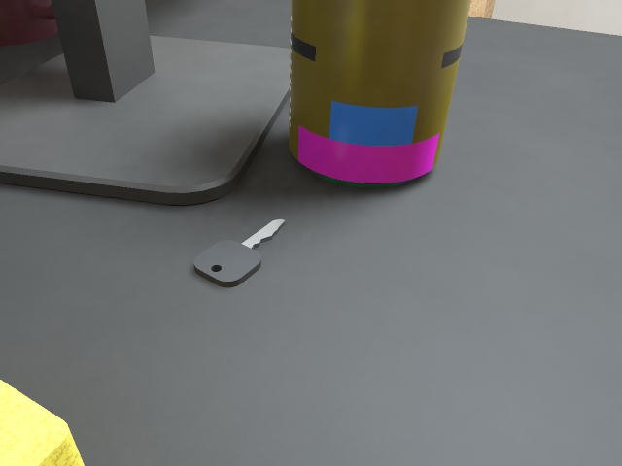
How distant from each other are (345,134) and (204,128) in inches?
3.33

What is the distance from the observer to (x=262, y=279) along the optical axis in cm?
18.8

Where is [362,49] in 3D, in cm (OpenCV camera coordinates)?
(2.1, -7.3, 20.1)

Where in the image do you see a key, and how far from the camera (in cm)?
[234,257], 19.2 cm

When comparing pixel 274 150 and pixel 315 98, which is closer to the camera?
pixel 315 98

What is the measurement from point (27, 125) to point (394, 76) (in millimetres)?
189

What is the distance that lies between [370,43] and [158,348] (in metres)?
0.137

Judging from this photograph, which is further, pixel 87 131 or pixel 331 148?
pixel 87 131

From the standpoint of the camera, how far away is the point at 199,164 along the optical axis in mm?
236

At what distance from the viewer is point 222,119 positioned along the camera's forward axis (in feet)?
0.911

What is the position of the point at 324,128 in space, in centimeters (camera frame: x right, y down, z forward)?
(0.6, -4.7, 22.7)

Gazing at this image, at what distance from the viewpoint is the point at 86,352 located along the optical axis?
157mm

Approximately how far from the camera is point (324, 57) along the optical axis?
210 millimetres

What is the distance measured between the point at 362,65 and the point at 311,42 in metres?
0.025

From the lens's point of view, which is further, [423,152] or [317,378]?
[423,152]

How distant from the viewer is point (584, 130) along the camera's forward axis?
309mm

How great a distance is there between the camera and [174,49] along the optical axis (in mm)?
376

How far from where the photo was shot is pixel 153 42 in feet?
1.281
